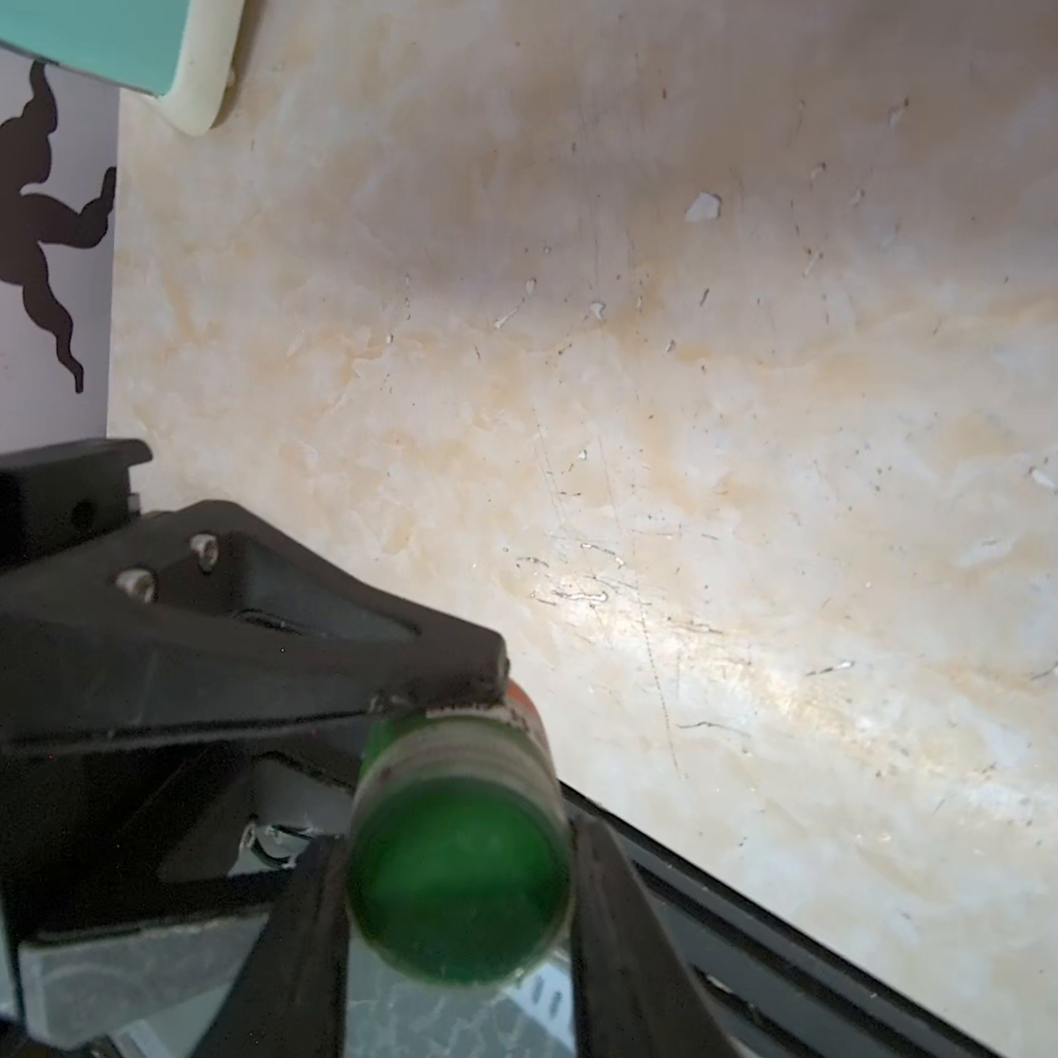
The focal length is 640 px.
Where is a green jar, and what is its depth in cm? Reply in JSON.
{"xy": [462, 843], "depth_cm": 8.5}
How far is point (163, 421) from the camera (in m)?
0.490
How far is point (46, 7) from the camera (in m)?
0.321
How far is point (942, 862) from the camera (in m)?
0.238
